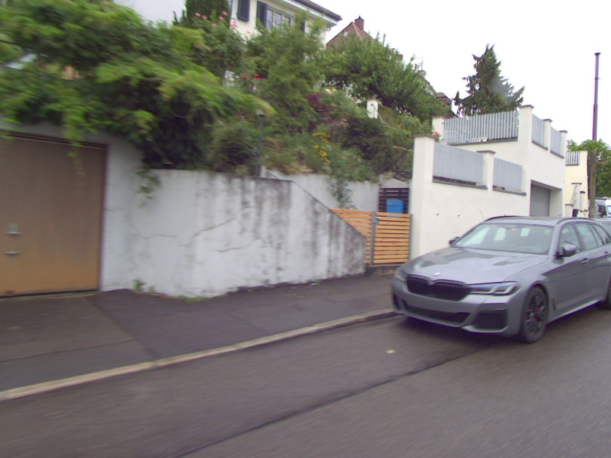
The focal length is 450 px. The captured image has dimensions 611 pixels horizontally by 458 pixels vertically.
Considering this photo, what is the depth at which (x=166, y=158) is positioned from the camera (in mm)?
7685

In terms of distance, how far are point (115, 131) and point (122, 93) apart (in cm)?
59

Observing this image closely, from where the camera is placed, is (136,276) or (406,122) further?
(406,122)

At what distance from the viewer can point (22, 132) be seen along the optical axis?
6.60 metres

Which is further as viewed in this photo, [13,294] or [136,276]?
[136,276]

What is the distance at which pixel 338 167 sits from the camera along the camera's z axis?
1037 cm

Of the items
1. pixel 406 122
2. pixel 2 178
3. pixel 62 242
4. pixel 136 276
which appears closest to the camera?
pixel 2 178

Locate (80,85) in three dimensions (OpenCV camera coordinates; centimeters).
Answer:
(-338, -208, 682)

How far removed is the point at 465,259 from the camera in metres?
5.79

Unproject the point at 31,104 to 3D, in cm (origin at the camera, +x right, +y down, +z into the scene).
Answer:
(-382, -167, 633)

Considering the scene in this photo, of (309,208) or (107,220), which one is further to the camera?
(309,208)

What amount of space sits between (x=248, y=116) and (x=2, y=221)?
17.8 feet

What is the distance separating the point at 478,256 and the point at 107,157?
587 cm

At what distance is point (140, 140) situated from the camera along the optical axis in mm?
6912

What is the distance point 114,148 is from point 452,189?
25.1 ft

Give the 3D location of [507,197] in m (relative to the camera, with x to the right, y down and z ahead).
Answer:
(5.96, -0.89, 13.00)

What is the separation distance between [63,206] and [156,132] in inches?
69.2

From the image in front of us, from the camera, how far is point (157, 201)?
741 centimetres

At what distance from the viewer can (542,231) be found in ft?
26.4

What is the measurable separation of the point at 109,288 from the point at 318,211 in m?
3.80

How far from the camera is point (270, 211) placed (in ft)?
26.0

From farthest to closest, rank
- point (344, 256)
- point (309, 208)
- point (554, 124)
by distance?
point (554, 124)
point (344, 256)
point (309, 208)

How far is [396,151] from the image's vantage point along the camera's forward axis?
36.5ft
